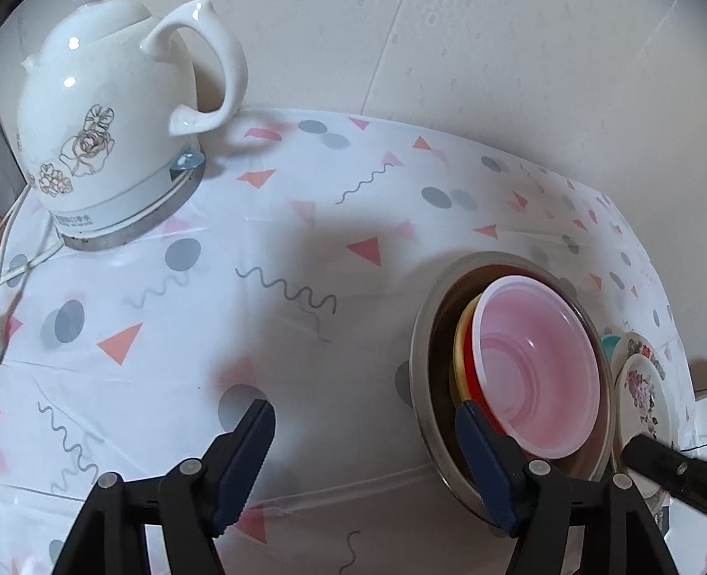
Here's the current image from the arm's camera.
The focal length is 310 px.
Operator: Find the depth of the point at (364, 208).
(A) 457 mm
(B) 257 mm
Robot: (B) 257 mm
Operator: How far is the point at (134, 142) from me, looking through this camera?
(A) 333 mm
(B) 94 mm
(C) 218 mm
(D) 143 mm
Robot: (D) 143 mm
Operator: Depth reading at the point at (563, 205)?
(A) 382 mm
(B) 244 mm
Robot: (A) 382 mm
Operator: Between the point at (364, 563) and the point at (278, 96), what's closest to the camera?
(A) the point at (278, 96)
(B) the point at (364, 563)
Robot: (B) the point at (364, 563)
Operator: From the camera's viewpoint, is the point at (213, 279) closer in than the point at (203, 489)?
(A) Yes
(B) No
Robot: (B) No
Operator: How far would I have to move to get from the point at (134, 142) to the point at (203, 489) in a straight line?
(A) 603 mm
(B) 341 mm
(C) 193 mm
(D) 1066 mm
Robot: (C) 193 mm
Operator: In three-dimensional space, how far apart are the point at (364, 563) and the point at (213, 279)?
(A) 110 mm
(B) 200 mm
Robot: (B) 200 mm
